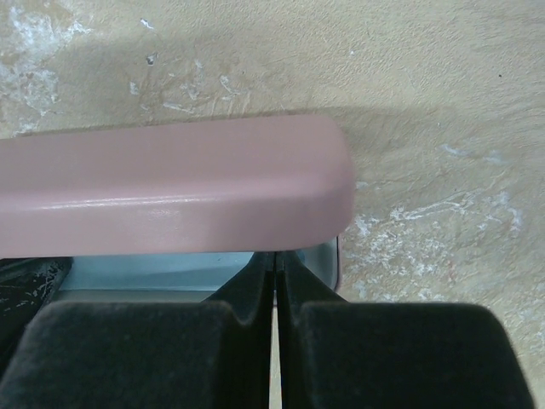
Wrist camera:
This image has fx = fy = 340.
[INFO] point (x=379, y=262) distance to camera (inches): 6.1
[INFO] depth of point (x=164, y=378) (inches): 1.2
[INFO] estimated depth of point (x=518, y=192) (inches): 5.4
